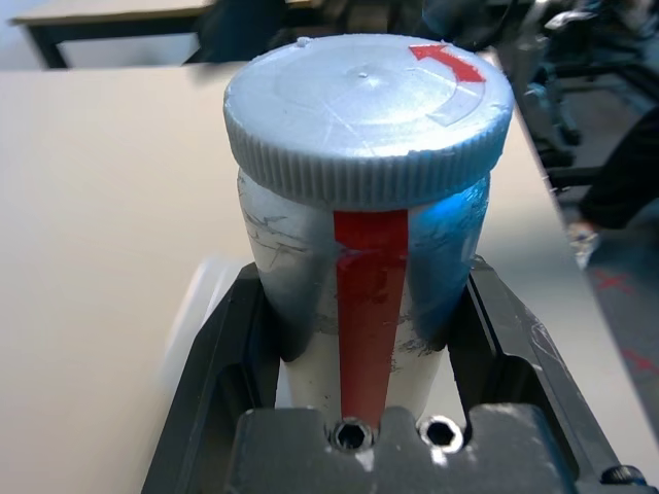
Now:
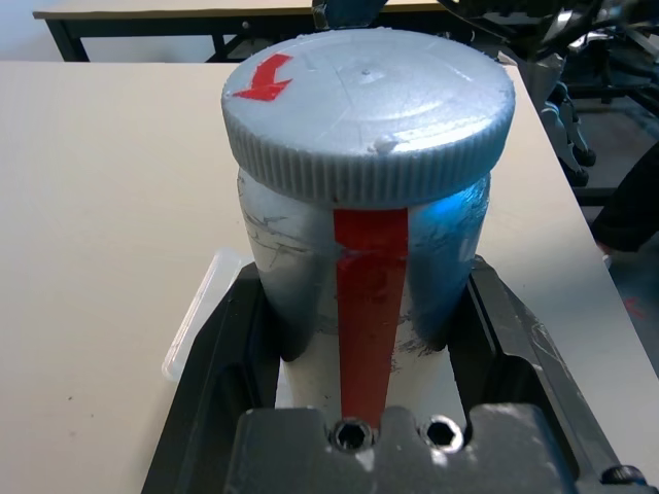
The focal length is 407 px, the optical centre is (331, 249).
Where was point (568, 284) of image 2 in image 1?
[539, 266]
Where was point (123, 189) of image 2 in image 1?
[113, 197]
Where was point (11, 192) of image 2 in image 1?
[5, 206]
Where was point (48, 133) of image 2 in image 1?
[37, 144]
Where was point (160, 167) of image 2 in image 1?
[147, 173]
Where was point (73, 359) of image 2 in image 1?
[76, 362]
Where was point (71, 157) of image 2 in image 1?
[61, 168]
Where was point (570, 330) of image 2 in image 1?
[540, 310]
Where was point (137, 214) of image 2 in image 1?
[128, 220]
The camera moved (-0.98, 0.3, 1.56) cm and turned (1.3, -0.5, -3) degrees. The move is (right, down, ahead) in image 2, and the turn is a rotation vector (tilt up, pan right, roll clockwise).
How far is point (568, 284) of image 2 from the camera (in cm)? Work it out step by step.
Same point in image 1: (539, 266)
Lens distortion: small
With the camera's turn undone = (539, 266) rotated by (-1.3, 0.5, 3) degrees = (542, 286)
Disparity in x = 542 - 568 = -26 px
Pixels from centre = 542 - 331 = 211 px
Depth = (focal length * move right - pixels from centre * move ahead) / disparity = (407 * (-0.98) - 211 * 1.56) / (-26) = (-398.86 - 329.16) / (-26) = -728.02 / (-26) = 28.0 cm
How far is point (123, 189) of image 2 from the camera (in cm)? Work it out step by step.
Same point in image 1: (113, 197)
Lens distortion: small
With the camera's turn undone = (113, 197) rotated by (-1.3, 0.5, 3) degrees = (121, 195)
Disparity in y = 195 - 189 = 6 px, too small to triangulate
Estimated depth: about 37.0 cm
